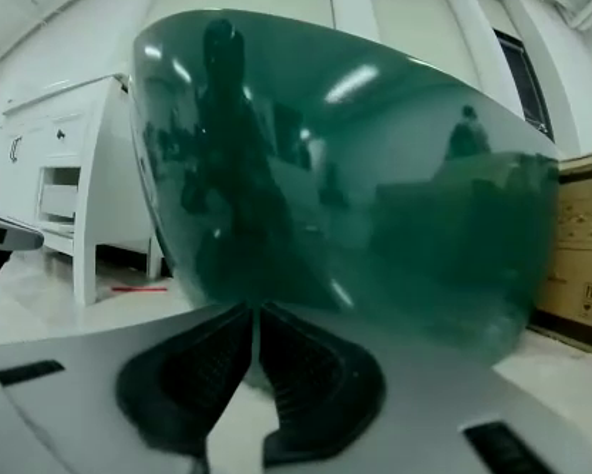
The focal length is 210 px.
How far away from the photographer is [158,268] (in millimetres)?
895

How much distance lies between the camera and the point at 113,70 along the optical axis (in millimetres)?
409

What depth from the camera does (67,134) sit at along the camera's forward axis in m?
0.411

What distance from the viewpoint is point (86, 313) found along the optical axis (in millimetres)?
430

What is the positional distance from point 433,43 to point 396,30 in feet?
1.052

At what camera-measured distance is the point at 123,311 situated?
520mm

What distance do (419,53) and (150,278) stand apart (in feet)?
7.247

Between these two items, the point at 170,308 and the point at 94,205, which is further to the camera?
the point at 170,308

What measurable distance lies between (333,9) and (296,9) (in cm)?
29.9

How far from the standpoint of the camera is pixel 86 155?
0.424m

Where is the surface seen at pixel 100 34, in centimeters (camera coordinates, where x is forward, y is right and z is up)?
(87.9, -171.5, 175.9)

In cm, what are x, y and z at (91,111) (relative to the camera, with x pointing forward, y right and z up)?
(41.0, -63.5, 36.9)

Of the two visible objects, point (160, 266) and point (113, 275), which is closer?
point (113, 275)

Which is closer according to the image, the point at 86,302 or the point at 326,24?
the point at 86,302

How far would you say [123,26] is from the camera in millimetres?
899

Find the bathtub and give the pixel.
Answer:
(366, 197)

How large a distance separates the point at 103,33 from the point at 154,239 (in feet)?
6.814

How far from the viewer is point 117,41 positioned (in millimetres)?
910
